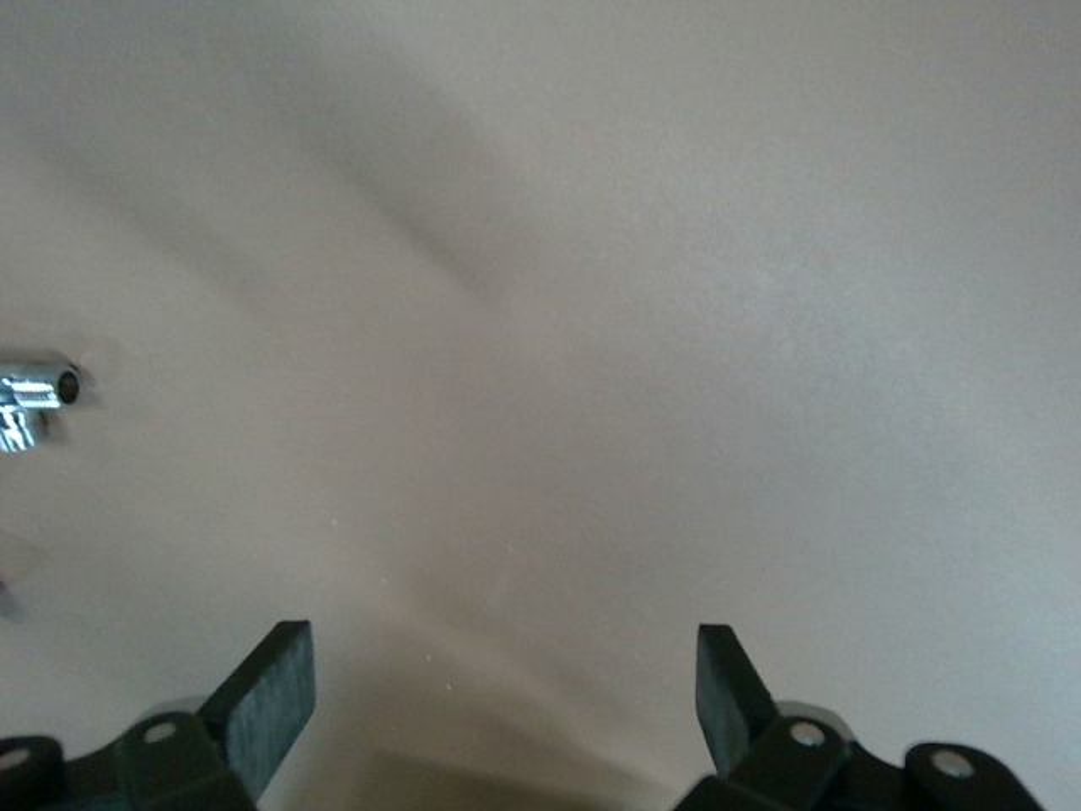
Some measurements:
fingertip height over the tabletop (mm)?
146 millimetres

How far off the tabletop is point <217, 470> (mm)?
0 millimetres

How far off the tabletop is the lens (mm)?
263 millimetres

